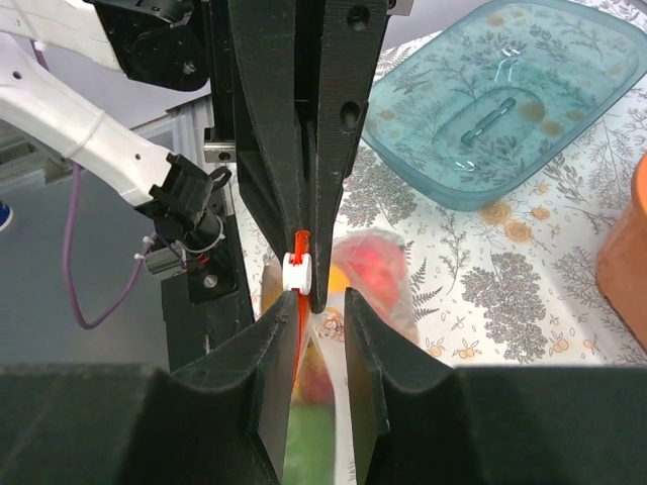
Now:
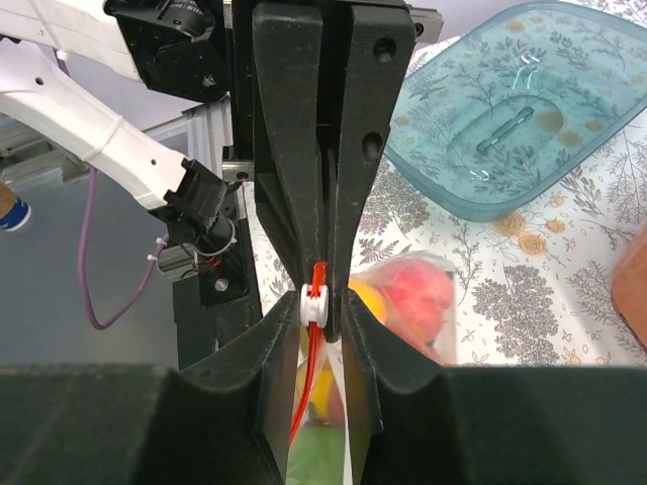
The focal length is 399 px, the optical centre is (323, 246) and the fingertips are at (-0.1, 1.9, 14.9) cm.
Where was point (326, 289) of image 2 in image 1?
[309, 258]
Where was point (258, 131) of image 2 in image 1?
[238, 108]
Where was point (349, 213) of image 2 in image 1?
[330, 183]
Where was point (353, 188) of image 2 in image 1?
[333, 157]
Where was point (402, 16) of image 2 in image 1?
out of view
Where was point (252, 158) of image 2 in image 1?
[233, 137]
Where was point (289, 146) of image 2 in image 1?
[268, 116]
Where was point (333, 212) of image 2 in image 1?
[313, 183]
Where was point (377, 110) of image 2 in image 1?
[354, 80]
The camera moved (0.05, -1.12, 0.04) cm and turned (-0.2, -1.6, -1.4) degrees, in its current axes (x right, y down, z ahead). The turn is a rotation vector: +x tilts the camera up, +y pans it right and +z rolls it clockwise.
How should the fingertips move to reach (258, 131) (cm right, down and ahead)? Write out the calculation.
Match in image 1: (238, 108)
Lens distortion: small
With the camera's turn undone = (238, 108) rotated by (0.2, 1.6, 1.4) degrees = (253, 105)
Parallax in y = 105 - 131 = -26 px
Pixels from centre = 105 - 246 = -141 px
Depth = (focal length · move down - pixels from centre · move ahead) / parallax = (399 · (-1.12) - (-141) · 0.04) / (-26) = (-446.88 - (-5.64)) / (-26) = -441.24 / (-26) = 17.0 cm
Right of the camera = (x - centre x) · depth / focal length = (258 - 323) · 17.0 / 399 = -2.8 cm
Down from the camera = (y - centre y) · depth / focal length = (131 - 246) · 17.0 / 399 = -4.9 cm
From the fingertips = (right, down, depth) - fingertips = (-2.8, -4.9, 17.0) - (-0.1, 1.9, 14.9) = (-2.7, -6.8, 2.1) cm
Between the fingers? no
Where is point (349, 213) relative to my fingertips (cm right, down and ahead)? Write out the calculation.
Match in image 1: (330, 183)
Lens distortion: small
With the camera's turn undone = (330, 183) rotated by (0.2, 1.6, 1.4) degrees = (343, 182)
Parallax in y = 182 - 213 = -31 px
Pixels from centre = 182 - 246 = -64 px
Depth = (focal length · move down - pixels from centre · move ahead) / parallax = (399 · (-1.12) - (-64) · 0.04) / (-31) = (-446.88 - (-2.56)) / (-31) = -444.32 / (-31) = 14.3 cm
Right of the camera = (x - centre x) · depth / focal length = (349 - 323) · 14.3 / 399 = 0.9 cm
Down from the camera = (y - centre y) · depth / focal length = (213 - 246) · 14.3 / 399 = -1.2 cm
From the fingertips = (right, down, depth) - fingertips = (0.9, -1.2, 14.3) - (-0.1, 1.9, 14.9) = (1.0, -3.1, -0.6) cm
Between the fingers? no
